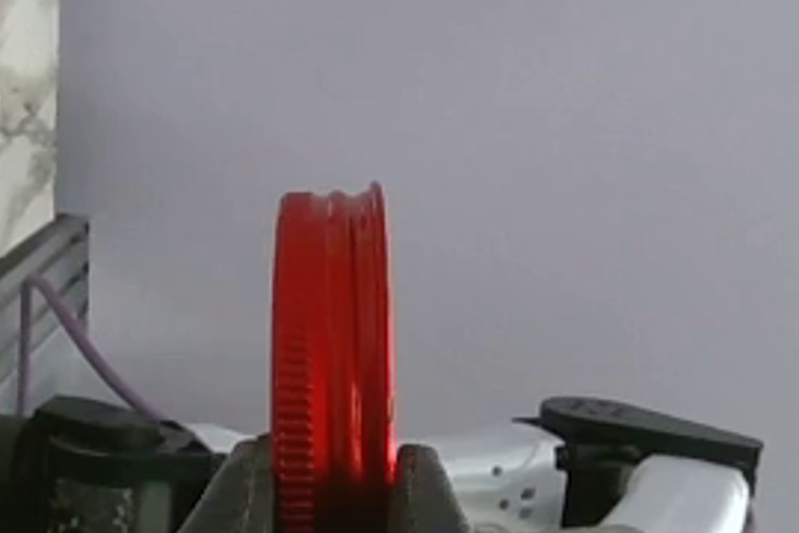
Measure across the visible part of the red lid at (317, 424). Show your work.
Actual size ≈ 1.3 cm
Edge pixels: (273, 424), (392, 424)
Size in the image = 392 - 273 = 119 px
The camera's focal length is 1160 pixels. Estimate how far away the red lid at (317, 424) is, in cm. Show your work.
Distance = focal length × actual size / size in the image = 1160 × 1.3 / 119 = 12.7 cm
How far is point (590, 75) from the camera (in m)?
0.763
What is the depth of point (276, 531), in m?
0.108
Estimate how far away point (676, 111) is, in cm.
76.8
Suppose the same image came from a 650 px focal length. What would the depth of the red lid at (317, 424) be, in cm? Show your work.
Distance = focal length × actual size / size in the image = 650 × 1.3 / 119 = 7.1 cm
